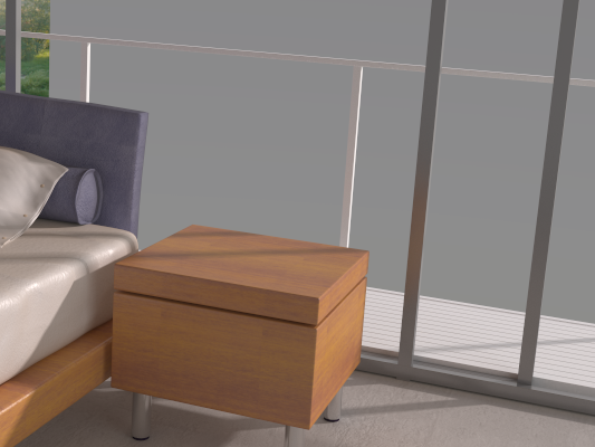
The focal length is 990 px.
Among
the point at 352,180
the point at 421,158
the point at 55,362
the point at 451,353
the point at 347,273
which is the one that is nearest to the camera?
the point at 55,362

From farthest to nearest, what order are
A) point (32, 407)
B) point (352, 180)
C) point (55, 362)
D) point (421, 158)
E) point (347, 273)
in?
point (352, 180)
point (421, 158)
point (347, 273)
point (55, 362)
point (32, 407)

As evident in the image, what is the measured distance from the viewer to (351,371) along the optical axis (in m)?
3.19

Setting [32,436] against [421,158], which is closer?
[32,436]

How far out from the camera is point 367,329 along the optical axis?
395 centimetres

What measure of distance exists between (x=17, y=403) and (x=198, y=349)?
54 centimetres

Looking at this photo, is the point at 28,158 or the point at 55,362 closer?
the point at 55,362

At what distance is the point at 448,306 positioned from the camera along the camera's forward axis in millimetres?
4296

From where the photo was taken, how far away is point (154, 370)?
9.53 ft

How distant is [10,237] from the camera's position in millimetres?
3005

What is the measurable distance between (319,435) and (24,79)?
21654mm

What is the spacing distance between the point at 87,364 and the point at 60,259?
315 millimetres

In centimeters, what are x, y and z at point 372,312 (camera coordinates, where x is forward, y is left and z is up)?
(415, -31, -37)

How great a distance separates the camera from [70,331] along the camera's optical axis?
287cm

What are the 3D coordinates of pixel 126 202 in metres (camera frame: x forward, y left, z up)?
(3.34, 0.58, 0.07)

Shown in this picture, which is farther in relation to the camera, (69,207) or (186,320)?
(69,207)

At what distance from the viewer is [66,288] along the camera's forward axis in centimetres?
281

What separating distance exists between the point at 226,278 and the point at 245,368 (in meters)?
0.26

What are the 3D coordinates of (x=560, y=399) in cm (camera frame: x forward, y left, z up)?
(349, -91, -61)

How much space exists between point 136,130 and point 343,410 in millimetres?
1173

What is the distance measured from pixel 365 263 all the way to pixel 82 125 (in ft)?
3.55

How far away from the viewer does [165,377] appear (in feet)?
9.51

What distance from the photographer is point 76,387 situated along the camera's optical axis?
2.83 m
